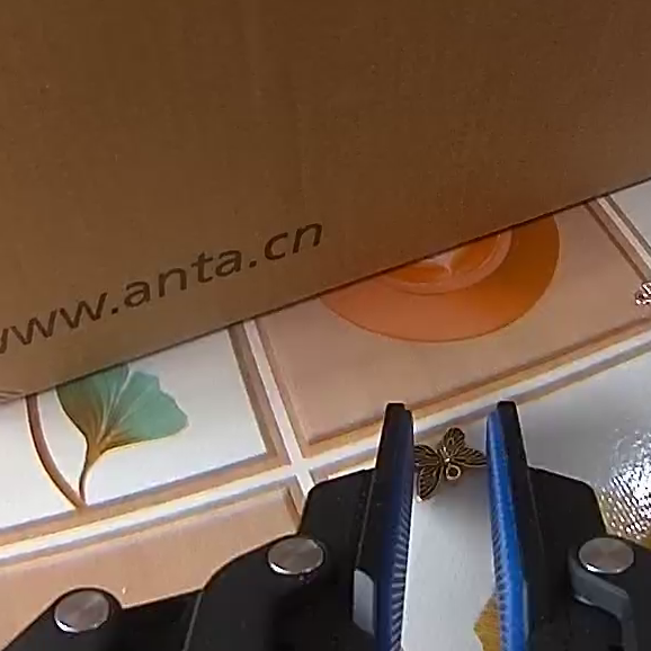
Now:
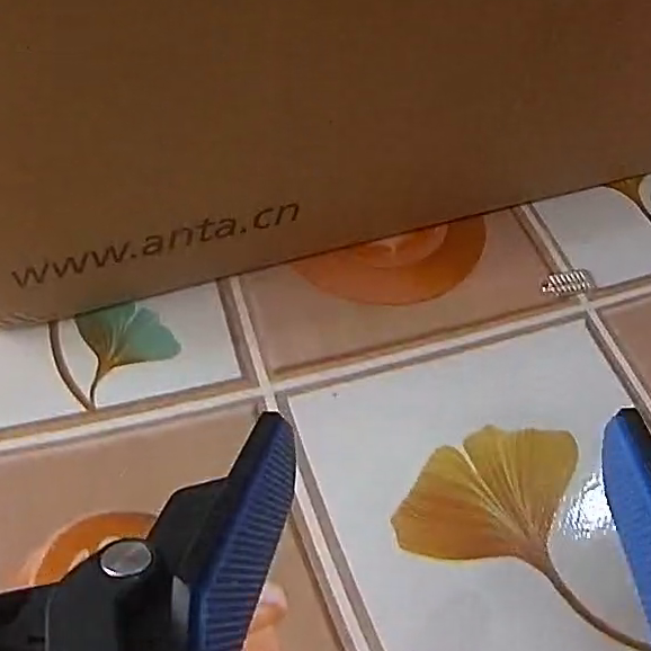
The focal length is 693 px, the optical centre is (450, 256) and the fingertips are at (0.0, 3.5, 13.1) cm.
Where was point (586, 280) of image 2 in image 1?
out of view
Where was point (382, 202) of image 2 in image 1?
[427, 210]
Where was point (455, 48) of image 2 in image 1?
[508, 2]
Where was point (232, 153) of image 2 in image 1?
[222, 168]
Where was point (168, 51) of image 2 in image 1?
[110, 33]
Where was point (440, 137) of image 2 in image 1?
[496, 123]
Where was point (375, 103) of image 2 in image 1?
[408, 83]
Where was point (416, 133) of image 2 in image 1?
[465, 119]
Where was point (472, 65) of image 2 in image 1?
[531, 24]
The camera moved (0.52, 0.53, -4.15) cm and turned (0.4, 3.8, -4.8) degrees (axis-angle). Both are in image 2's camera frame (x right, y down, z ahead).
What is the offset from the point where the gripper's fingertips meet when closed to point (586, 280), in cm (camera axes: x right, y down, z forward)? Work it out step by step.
Same point in image 1: out of view, so can't triangulate
Depth ≈ 21.0 cm
Right of the camera = (x - centre x) · depth / focal length = (586 - 450) · 21.0 / 693 = 4.1 cm
Down from the camera = (y - centre y) · depth / focal length = (280 - 256) · 21.0 / 693 = 0.7 cm
Offset = (right, down, depth) - fingertips = (4.1, 0.7, 21.0) - (0.0, 3.5, 13.1) = (4.1, -2.8, 7.9) cm
Between the fingers? no
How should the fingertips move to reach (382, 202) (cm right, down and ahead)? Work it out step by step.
Same point in image 1: (427, 210)
Lens distortion: small
With the camera's turn undone = (427, 210) rotated by (-0.4, -3.8, 4.8) degrees = (385, 211)
Disparity in y = 211 - 202 = 9 px, too small to triangulate
Depth ≈ 19.0 cm
Right of the camera = (x - centre x) · depth / focal length = (382 - 450) · 19.0 / 693 = -1.9 cm
Down from the camera = (y - centre y) · depth / focal length = (202 - 256) · 19.0 / 693 = -1.5 cm
Offset = (right, down, depth) - fingertips = (-1.9, -1.5, 19.0) - (0.0, 3.5, 13.1) = (-1.9, -5.0, 5.9) cm
Between the fingers? no
